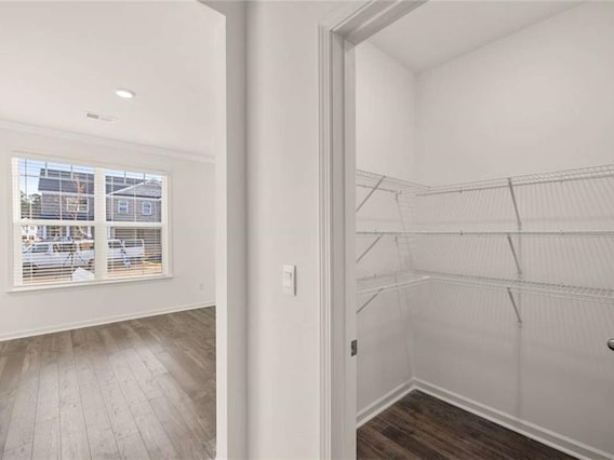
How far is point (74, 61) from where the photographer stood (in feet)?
7.87

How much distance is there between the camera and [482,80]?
2.19m

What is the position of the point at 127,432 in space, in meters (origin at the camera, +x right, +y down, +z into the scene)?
(-1.17, 1.33, 2.03)

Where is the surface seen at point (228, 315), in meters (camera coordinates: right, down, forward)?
(-0.35, 0.39, 1.37)

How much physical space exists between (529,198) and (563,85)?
2.35 feet

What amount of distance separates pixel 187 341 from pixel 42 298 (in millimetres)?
2009

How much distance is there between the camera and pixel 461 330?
230 centimetres

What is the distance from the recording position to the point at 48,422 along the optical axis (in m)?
2.16

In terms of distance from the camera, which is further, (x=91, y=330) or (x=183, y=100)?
(x=91, y=330)

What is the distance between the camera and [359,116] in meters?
2.13

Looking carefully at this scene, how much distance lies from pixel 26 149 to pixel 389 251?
4537 mm

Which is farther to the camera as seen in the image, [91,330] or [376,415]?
[91,330]

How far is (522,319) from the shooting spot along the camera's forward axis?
1.98 m

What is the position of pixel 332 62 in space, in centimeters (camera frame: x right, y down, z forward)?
(9, -59, 105)

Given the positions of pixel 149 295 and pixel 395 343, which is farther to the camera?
pixel 149 295

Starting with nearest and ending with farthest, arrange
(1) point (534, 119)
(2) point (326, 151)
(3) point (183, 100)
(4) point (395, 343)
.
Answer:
(2) point (326, 151), (1) point (534, 119), (4) point (395, 343), (3) point (183, 100)

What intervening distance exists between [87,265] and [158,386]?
2640mm

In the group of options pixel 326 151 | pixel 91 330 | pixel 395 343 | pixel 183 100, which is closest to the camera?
pixel 326 151

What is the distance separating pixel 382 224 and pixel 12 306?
451cm

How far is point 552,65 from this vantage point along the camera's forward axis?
186 cm

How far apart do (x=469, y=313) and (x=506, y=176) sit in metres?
1.05

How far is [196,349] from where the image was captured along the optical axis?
11.3 ft

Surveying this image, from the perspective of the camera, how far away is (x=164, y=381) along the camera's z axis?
8.86 ft
